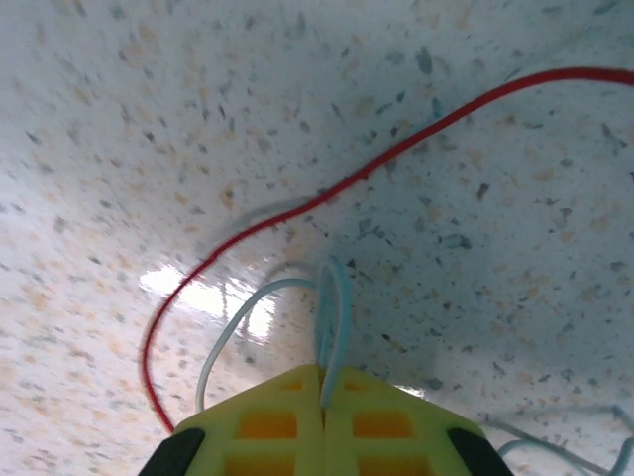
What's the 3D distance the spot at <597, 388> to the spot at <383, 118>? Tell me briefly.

I'd say 80 millimeters.

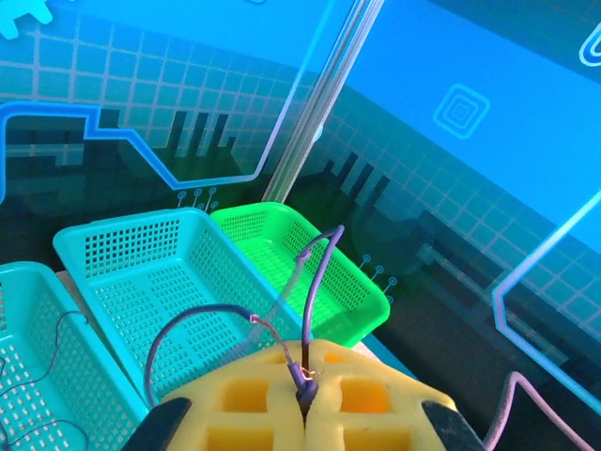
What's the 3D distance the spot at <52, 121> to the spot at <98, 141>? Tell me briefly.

I'd say 65 millimeters.

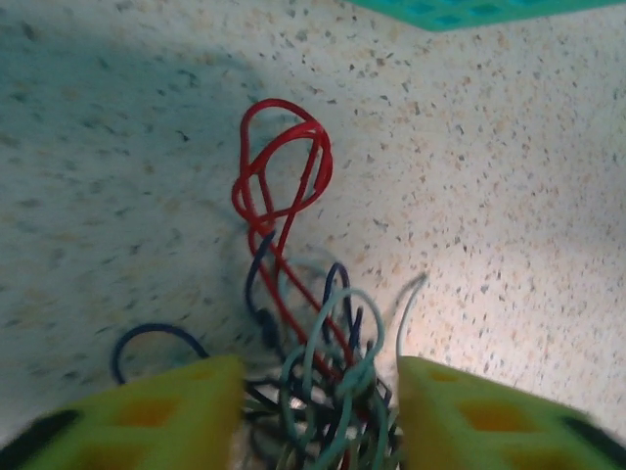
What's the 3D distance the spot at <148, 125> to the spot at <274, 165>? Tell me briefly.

I'd say 35 millimeters.

